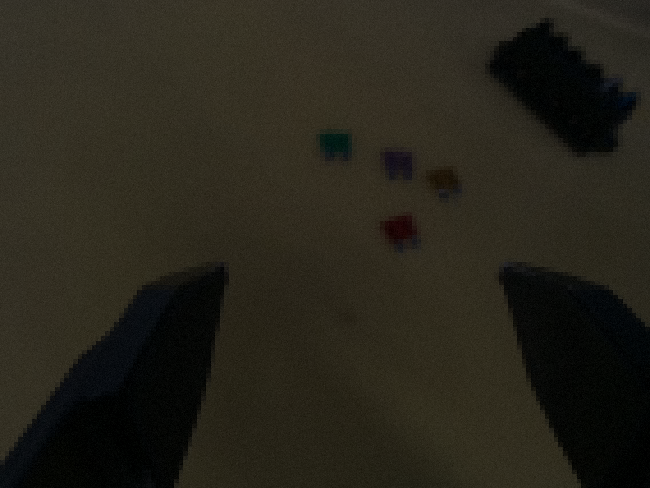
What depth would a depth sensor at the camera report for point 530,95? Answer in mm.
Approximately 275 mm
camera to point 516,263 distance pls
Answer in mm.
Approximately 96 mm
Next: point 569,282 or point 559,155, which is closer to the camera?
Point 569,282
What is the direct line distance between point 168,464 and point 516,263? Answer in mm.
Approximately 85 mm
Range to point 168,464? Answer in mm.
Approximately 68 mm
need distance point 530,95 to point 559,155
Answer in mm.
Approximately 47 mm
